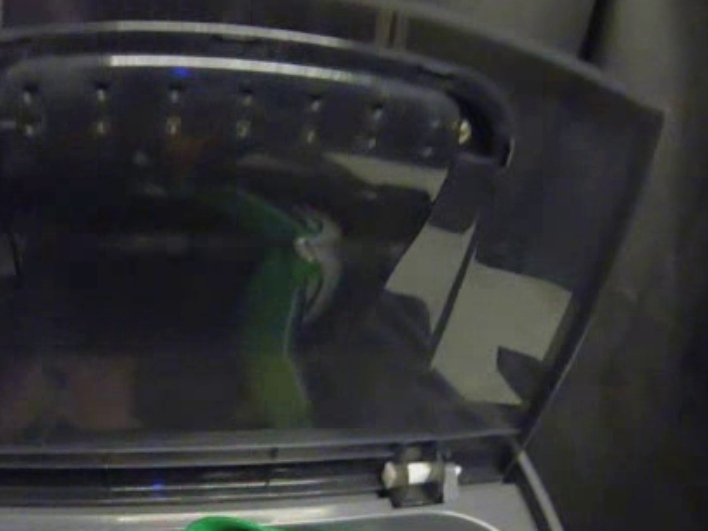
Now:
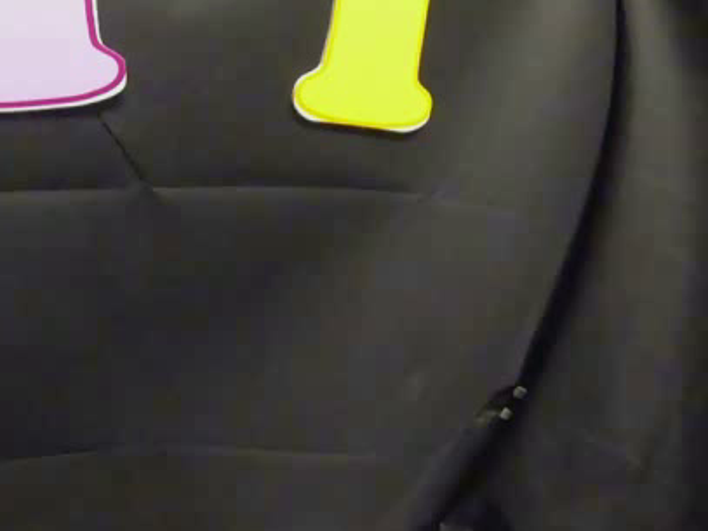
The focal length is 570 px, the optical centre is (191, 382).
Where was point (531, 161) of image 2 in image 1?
[526, 12]
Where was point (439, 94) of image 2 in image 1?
out of view
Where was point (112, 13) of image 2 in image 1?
out of view
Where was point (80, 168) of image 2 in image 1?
out of view
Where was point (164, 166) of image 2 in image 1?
out of view
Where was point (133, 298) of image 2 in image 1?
hidden
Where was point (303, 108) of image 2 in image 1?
out of view
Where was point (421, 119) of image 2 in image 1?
out of view
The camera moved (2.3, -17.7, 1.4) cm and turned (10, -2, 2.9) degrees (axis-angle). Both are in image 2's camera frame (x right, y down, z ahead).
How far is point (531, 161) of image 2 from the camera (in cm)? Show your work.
Same point in image 1: (526, 12)
Lens distortion: too large to triangulate
Estimated depth ≈ 53.6 cm
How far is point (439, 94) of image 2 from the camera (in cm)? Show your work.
Same point in image 1: out of view, so can't triangulate
Estimated depth ≈ 47.8 cm
